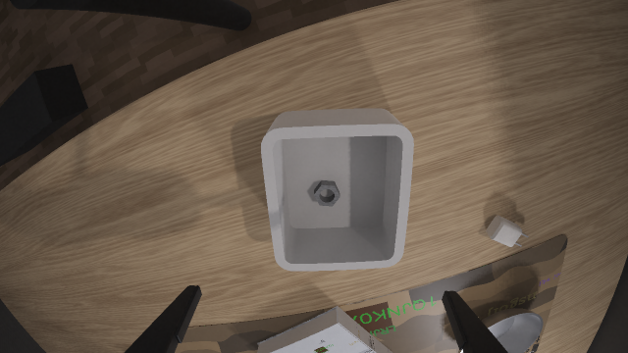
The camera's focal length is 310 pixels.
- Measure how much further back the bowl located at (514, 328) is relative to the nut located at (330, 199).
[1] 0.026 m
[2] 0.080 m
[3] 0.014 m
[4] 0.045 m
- [2] 0.080 m
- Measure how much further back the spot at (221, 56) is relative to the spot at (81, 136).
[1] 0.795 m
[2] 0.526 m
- [1] 0.795 m
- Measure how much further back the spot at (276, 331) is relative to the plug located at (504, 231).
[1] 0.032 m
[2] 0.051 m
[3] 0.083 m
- [3] 0.083 m
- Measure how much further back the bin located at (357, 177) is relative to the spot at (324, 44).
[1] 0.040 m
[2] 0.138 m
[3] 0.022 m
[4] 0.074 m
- [1] 0.040 m
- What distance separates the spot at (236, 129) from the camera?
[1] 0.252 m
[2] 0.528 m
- [1] 0.252 m
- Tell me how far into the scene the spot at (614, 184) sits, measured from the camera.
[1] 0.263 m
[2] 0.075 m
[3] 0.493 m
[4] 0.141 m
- [1] 0.263 m
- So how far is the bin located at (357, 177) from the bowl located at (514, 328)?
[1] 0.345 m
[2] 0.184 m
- [1] 0.345 m
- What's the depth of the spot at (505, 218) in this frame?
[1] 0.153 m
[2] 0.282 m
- [2] 0.282 m
